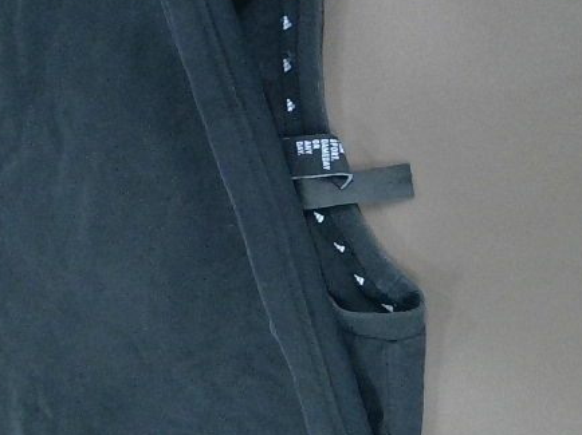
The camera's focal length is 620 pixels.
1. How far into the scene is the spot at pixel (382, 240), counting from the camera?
Depth: 0.312 m.
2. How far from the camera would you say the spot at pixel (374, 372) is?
It's 0.318 m away.
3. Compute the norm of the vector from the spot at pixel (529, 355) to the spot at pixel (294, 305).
Best guess: 0.111 m.
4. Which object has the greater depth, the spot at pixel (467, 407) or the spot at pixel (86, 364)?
My answer is the spot at pixel (86, 364).
